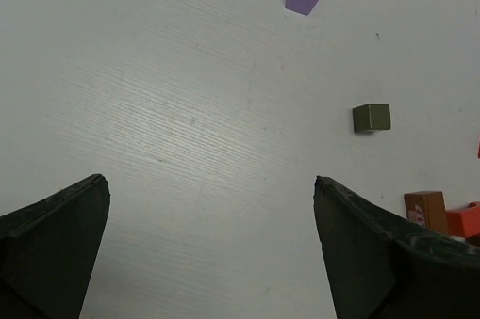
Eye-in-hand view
Query: What's the distance from the claw tips to the green block?
Result: 12.3 inches
